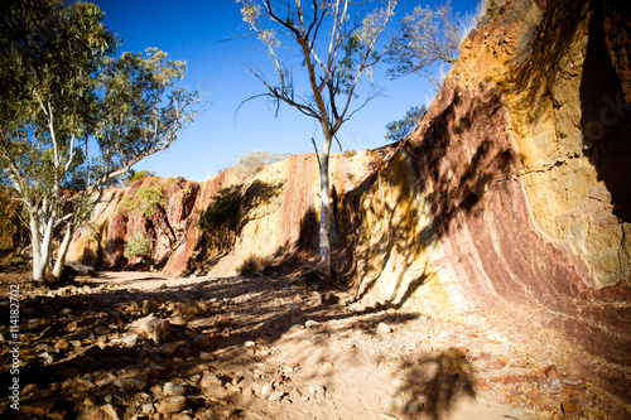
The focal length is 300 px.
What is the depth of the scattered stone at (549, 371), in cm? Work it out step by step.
Edge pixels: (537, 373), (558, 373)
Physical size: about 22.6 cm
Size in pixels = 558 - 537 = 21 px
Distance from the camera = focal length * physical size / size in pixels = 300 * 22.6 / 21 = 322.9 cm
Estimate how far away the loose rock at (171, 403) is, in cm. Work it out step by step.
Edge pixels: (156, 407), (186, 403)
Physical size: about 26.4 cm
Size in pixels = sqrt((186 - 156)^2 + (407 - 403)^2) = 30 px
Distance from the camera = focal length * physical size / size in pixels = 300 * 26.4 / 30 = 264.0 cm
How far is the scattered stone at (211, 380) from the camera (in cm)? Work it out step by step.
Edge pixels: (200, 382), (222, 382)
Physical size: about 23.5 cm
Size in pixels = 222 - 200 = 22 px
Distance from the camera = focal length * physical size / size in pixels = 300 * 23.5 / 22 = 320.5 cm
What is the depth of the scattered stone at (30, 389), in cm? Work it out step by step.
Edge pixels: (20, 392), (38, 386)
Physical size: about 15.2 cm
Size in pixels = sqrt((38 - 20)^2 + (392 - 386)^2) = 19 px
Distance from the camera = focal length * physical size / size in pixels = 300 * 15.2 / 19 = 240.0 cm
